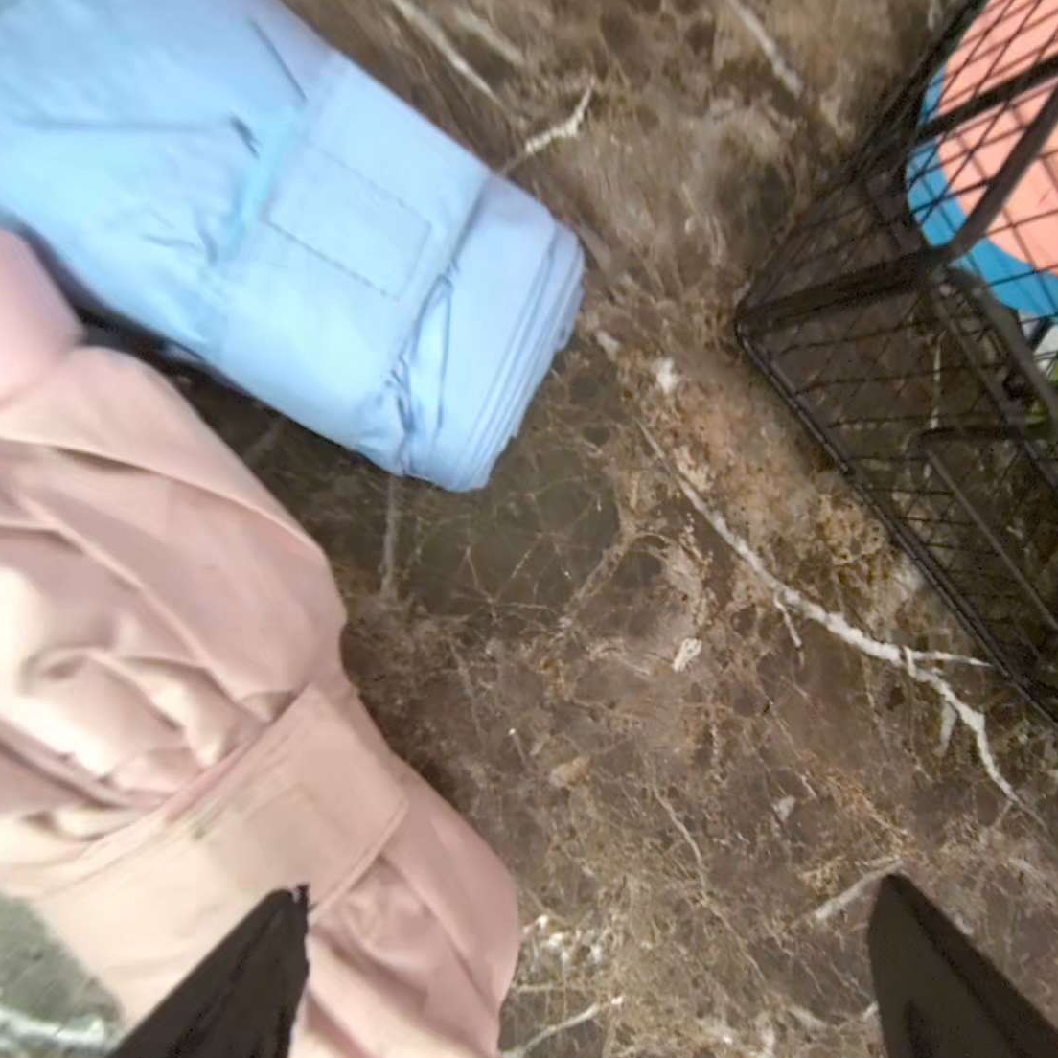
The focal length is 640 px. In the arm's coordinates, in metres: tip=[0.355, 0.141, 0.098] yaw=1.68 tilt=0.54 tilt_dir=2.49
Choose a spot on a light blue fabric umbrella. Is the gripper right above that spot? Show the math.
Light blue fabric umbrella: at (229, 189)
Spot straight below the gripper: (457, 737)
Gap right in the picture ≈ -0.048 m
Gap up in the picture ≈ 0.106 m
Picture right, in the arm's axes = (cos(yaw), sin(yaw)) = (cos(1.68), sin(1.68)) = (-0.109, 0.994)
Picture up, in the arm's axes = (-sin(yaw), cos(yaw)) = (-0.994, -0.109)
Move = gap right × picture right + gap up × picture up = -0.048 × (-0.109, 0.994) + 0.106 × (-0.994, -0.109) = (-0.100, -0.059) m
New position = tip + move = (0.355, 0.141) + (-0.100, -0.059) = (0.255, 0.082) m
Distance to move = √((-0.100)² + (-0.059)²) = 0.116 m
Lined up (within 0.02 m)? 0.116 ≥ 0.02, so no
